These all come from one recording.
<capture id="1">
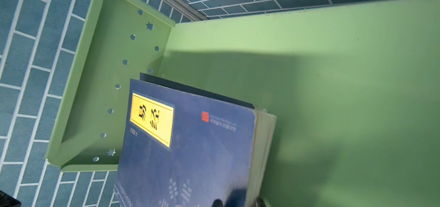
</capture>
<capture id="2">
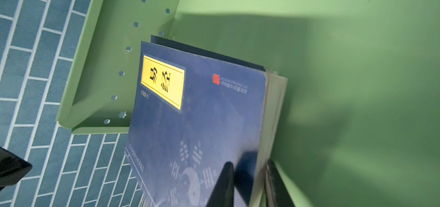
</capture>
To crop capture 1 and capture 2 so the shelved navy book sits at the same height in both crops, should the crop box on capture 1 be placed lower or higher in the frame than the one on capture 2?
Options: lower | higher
lower
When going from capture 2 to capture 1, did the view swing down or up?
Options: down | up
up
